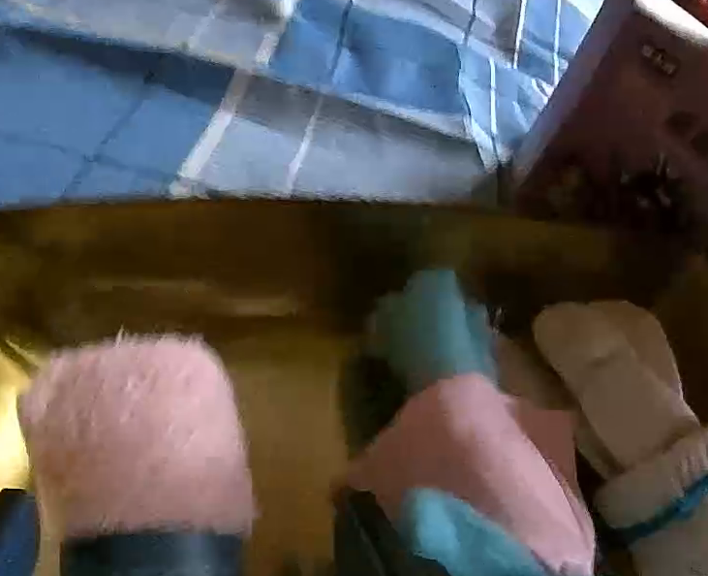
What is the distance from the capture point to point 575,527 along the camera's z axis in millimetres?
132

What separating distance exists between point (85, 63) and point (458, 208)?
19.8 cm

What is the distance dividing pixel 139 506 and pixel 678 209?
0.226 meters

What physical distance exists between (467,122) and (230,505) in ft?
0.778

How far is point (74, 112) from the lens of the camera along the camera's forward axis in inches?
9.34

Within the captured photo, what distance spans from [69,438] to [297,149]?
173 millimetres

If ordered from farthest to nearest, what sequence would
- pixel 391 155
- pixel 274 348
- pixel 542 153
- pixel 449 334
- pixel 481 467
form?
pixel 391 155 → pixel 542 153 → pixel 274 348 → pixel 449 334 → pixel 481 467

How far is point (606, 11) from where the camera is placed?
0.688 feet

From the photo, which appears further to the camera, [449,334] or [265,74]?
[265,74]

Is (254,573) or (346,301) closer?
(254,573)

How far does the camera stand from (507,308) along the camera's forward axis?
21.0 centimetres

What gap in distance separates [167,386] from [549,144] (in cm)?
18.3

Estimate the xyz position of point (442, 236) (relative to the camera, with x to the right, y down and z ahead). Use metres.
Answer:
(0.028, -0.016, 0.185)

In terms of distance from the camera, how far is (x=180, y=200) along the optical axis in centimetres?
15.4

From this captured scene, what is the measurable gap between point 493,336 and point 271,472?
0.080 meters

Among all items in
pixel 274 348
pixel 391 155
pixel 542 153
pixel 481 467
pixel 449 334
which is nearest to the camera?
pixel 481 467

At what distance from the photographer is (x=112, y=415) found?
0.390ft

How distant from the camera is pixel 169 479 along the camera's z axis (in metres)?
0.116

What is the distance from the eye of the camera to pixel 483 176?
0.897 feet

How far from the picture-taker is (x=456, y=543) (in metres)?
0.116

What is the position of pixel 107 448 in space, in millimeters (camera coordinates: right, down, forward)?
(-51, 34, 115)

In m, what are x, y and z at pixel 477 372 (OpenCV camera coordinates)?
(0.033, 0.022, 0.155)

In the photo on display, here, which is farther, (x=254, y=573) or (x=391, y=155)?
(x=391, y=155)
